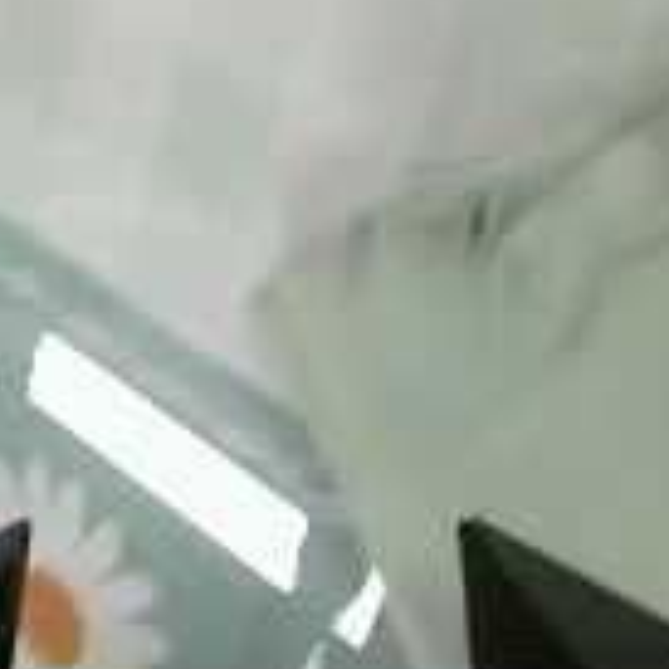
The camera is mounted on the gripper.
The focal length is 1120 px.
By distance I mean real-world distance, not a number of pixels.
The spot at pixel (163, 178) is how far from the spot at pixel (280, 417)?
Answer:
84 mm
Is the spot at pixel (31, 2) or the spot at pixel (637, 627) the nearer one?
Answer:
the spot at pixel (637, 627)
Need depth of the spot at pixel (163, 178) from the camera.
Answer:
351 mm
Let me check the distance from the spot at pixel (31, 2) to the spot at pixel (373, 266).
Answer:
158 mm
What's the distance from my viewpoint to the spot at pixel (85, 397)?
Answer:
391 mm
